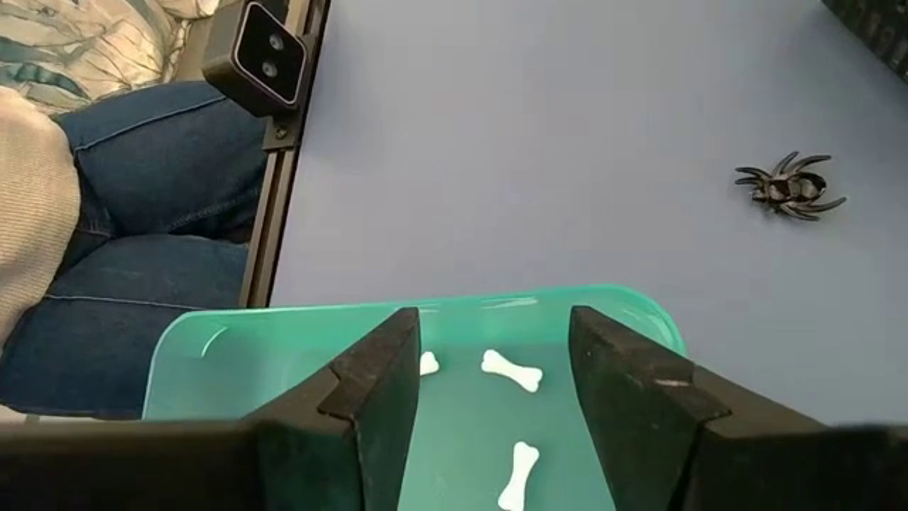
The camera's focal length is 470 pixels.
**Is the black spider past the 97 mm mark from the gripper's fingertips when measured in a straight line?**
yes

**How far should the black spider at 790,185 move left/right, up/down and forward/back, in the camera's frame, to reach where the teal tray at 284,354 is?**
209 mm to the left, 75 mm down, 55 mm forward

